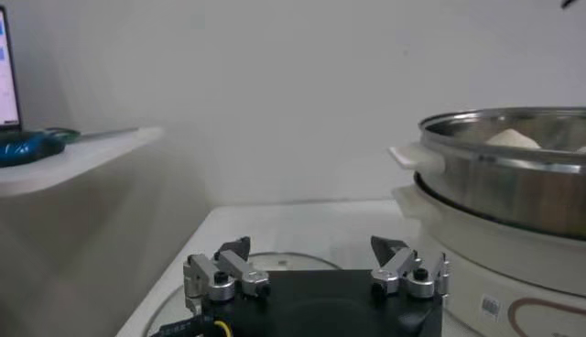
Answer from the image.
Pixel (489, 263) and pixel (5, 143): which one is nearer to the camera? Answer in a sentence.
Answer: Pixel (489, 263) is in front.
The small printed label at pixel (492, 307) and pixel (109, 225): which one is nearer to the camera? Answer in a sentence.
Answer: The small printed label at pixel (492, 307) is in front.
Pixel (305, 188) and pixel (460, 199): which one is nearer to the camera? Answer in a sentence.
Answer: Pixel (460, 199) is in front.
